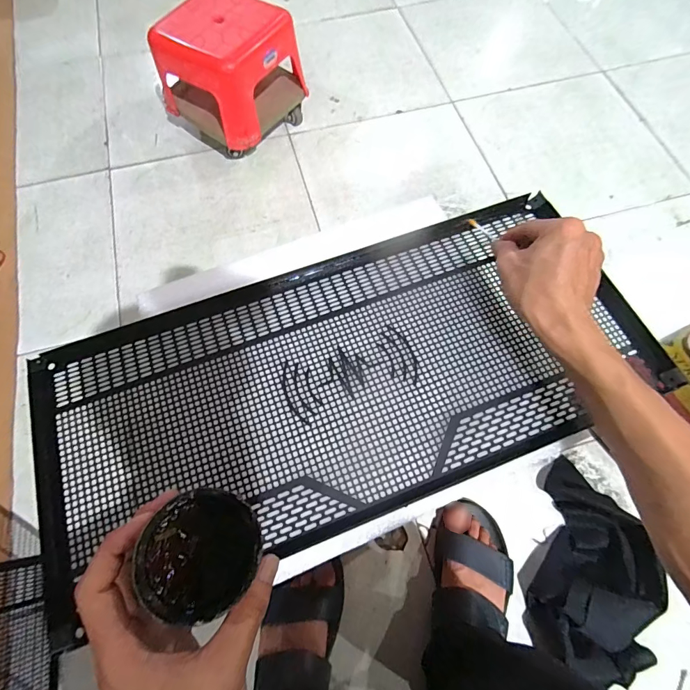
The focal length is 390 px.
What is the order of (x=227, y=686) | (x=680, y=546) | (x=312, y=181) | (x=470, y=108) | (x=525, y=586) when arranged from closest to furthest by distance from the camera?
(x=227, y=686) < (x=680, y=546) < (x=525, y=586) < (x=312, y=181) < (x=470, y=108)

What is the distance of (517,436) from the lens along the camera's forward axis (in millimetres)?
337

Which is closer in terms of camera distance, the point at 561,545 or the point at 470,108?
the point at 561,545

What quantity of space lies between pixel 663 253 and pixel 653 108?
40.7 centimetres

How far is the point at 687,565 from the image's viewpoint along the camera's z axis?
0.25 meters

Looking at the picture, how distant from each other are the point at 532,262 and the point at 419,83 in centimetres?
81.7

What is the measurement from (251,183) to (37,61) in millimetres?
674

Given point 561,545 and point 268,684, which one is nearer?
point 268,684

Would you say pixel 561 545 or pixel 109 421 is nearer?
pixel 109 421

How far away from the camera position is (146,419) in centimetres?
33.9

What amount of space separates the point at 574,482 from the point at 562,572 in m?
0.12

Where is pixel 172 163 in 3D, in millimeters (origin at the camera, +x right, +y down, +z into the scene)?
(-378, -395, 837)

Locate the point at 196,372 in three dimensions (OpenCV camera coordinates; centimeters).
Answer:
(-13.8, 2.6, 35.6)

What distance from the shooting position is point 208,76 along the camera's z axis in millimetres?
680

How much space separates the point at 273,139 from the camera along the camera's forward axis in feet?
2.84

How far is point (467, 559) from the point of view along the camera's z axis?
0.53m

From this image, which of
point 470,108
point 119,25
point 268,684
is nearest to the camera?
point 268,684

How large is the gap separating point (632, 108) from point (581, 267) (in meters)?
0.88

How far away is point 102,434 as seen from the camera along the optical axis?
0.33 meters

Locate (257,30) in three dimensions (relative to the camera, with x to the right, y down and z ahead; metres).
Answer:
(-0.159, -0.565, 0.693)

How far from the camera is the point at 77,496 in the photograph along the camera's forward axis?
0.31 m

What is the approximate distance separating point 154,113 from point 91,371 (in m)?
0.79

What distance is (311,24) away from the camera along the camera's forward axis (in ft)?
3.31
